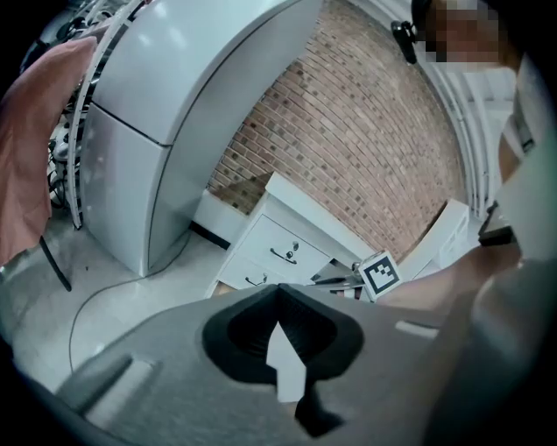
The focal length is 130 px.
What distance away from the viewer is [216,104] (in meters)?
0.340

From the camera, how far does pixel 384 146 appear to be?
778mm

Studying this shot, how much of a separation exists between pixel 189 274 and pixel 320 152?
117.7 cm

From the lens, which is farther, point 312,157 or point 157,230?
point 312,157

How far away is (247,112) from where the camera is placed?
62.3 centimetres

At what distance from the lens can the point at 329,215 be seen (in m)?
0.912

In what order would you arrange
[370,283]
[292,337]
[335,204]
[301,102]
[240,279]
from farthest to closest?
[335,204] > [301,102] > [240,279] > [370,283] > [292,337]

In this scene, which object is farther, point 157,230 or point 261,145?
point 261,145

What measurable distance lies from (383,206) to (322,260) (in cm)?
96.5

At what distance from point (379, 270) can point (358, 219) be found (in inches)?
40.00

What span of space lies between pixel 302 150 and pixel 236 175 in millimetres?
489

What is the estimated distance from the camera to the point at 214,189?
2.996 feet

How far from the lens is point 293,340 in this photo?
0.283 ft

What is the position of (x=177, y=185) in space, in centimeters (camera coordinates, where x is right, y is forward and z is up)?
(-42.1, 46.1, 15.6)

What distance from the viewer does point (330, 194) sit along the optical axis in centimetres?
95.2

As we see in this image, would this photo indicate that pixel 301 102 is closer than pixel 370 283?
No

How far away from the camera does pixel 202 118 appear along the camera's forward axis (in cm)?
33.4

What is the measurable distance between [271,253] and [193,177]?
20.64 inches

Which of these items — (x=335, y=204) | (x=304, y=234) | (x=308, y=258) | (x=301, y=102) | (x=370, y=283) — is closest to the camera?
(x=370, y=283)

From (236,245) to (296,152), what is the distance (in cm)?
71.3

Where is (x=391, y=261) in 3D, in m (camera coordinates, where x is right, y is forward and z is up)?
(0.194, 0.184, -0.067)

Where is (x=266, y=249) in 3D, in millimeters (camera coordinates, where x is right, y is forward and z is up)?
(-42, 466, -94)

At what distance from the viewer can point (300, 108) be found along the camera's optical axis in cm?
68.6
